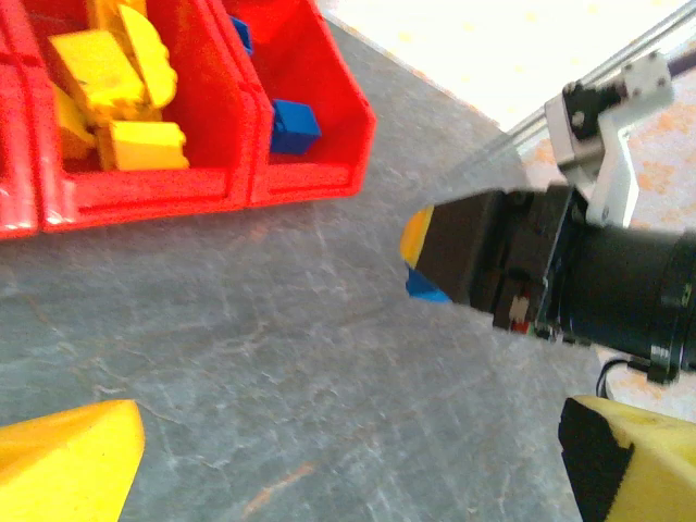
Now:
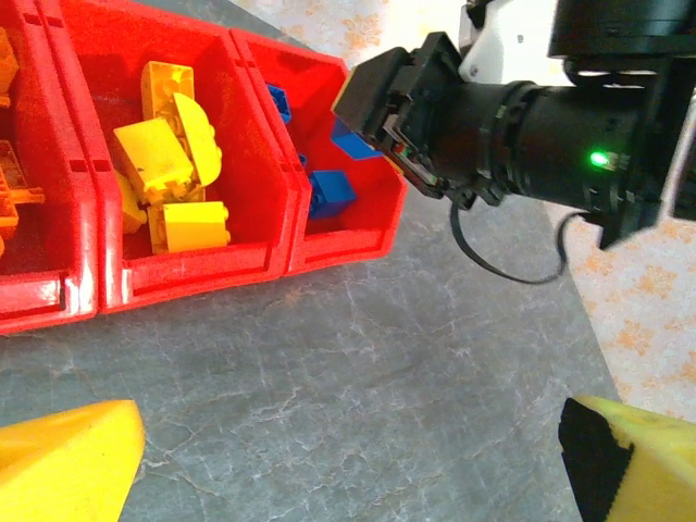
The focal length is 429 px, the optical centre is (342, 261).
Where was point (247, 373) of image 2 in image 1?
[210, 306]
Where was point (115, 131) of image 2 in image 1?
[51, 38]
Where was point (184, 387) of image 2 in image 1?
[141, 316]
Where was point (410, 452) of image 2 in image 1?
[383, 390]
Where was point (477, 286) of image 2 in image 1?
hidden
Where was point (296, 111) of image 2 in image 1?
[260, 46]
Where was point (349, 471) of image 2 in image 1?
[320, 405]
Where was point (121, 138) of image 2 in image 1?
[58, 47]
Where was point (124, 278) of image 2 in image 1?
[66, 193]
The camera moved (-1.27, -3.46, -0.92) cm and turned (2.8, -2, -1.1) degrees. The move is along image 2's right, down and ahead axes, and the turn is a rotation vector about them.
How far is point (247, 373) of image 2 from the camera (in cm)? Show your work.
In image 1: (210, 306)
Lens distortion: small
With the camera's turn undone = (210, 306) rotated by (-2.8, 2, 1.1) degrees = (224, 324)
Disparity in y = 324 - 373 = -49 px
Pixels from centre = 324 - 261 = 63 px
Depth = (focal length * move down - pixels from centre * move ahead) / disparity = (429 * (-3.46) - 63 * (-0.92)) / (-49) = (-1484.34 - (-57.96)) / (-49) = -1426.38 / (-49) = 29.1 cm
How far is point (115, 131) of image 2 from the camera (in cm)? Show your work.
In image 1: (51, 38)
Lens distortion: small
With the camera's turn undone = (51, 38) rotated by (-2.8, 2, 1.1) degrees = (83, 63)
Disparity in y = 63 - 131 = -68 px
Pixels from centre = 63 - 261 = -198 px
Depth = (focal length * move down - pixels from centre * move ahead) / disparity = (429 * (-3.46) - (-198) * (-0.92)) / (-68) = (-1484.34 - 182.16) / (-68) = -1666.5 / (-68) = 24.5 cm
